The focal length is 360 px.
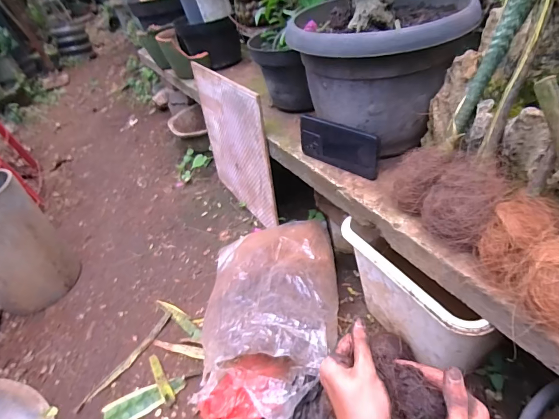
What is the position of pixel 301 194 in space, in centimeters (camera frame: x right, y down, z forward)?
(6.3, -4.3, 105.1)

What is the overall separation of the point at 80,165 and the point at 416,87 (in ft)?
4.817

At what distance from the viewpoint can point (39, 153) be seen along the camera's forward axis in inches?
64.64

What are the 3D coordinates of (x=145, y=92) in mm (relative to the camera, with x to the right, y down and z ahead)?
(-734, -638, 1968)

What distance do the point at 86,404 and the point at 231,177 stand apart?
676mm

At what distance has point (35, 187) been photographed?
1.403 metres

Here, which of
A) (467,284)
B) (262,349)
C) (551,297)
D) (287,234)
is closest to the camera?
(551,297)

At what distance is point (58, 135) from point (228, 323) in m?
1.703

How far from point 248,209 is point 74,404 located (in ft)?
2.040

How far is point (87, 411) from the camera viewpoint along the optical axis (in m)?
0.718

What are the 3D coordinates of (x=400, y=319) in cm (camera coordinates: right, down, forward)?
(21.1, 19.2, 63.0)

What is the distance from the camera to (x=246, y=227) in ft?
3.474

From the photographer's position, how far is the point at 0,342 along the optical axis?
892 mm

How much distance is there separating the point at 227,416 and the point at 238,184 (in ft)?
2.096

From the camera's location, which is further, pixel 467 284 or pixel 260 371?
pixel 260 371

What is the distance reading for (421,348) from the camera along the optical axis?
24.12 inches

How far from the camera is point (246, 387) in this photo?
0.633m

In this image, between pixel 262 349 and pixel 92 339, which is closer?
pixel 262 349

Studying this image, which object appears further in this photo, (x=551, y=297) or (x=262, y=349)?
(x=262, y=349)

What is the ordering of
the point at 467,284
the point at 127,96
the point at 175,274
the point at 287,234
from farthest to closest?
the point at 127,96 > the point at 175,274 > the point at 287,234 > the point at 467,284

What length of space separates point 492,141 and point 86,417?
0.853 m

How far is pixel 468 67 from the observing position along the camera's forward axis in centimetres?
48.8

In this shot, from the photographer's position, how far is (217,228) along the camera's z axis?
1087 mm
